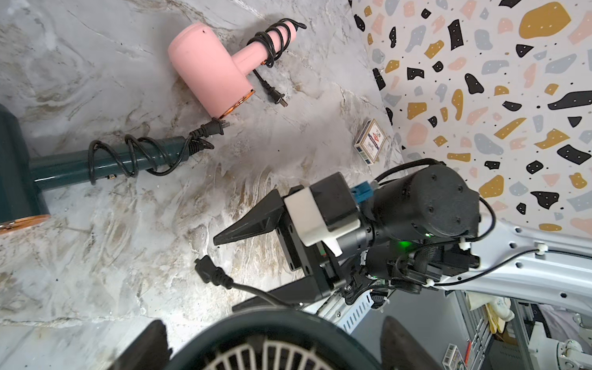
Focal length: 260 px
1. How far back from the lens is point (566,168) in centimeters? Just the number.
59.4
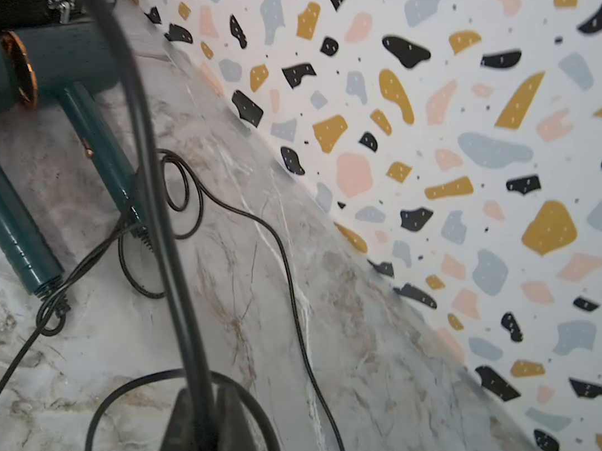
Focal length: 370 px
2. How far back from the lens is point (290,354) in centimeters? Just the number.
42.7
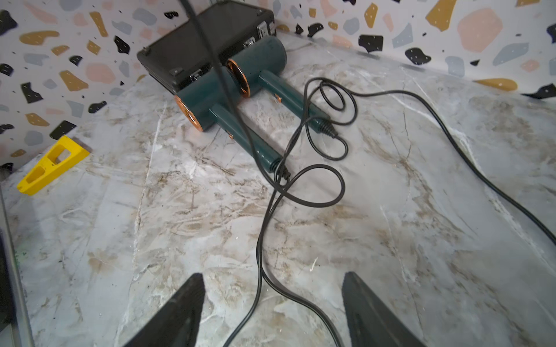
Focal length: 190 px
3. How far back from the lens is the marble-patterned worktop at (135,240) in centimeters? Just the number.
30.3
